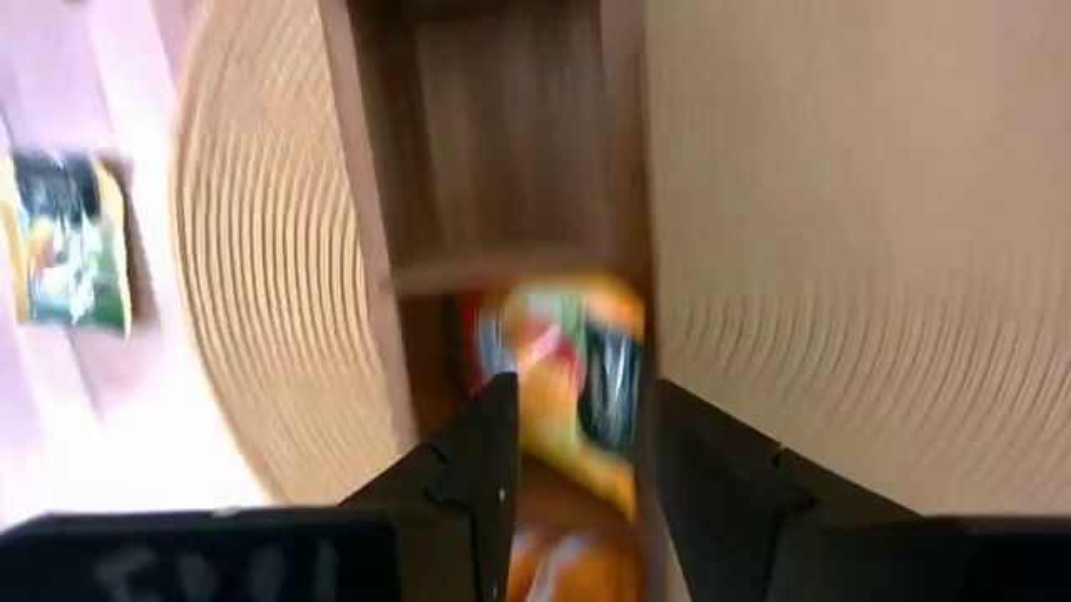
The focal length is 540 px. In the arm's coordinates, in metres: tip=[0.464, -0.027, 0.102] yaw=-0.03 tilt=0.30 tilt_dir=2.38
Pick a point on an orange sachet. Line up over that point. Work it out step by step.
Orange sachet: pixel (569, 377)
Where the gripper would land: (608, 361)
Gap right in the picture ≈ -0.011 m
Gap up in the picture ≈ -0.004 m
Picture right, in the arm's axes = (cos(yaw), sin(yaw)) = (cos(-0.03), sin(-0.03)) = (1.000, -0.030)
Picture up, in the arm's axes = (-sin(yaw), cos(yaw)) = (0.030, 1.000)
Move = gap right * picture right + gap up * picture up = -0.011 * (1.000, -0.030) + (-0.004) * (0.030, 1.000) = (-0.011, -0.004) m
Target = tip + move = (0.464, -0.027) + (-0.011, -0.004) = (0.453, -0.031) m
Distance to move = sqrt((-0.011)^2 + (-0.004)^2) = 0.012 m
Already lined up (within 0.02 m)? 0.012 < 0.02, so yes
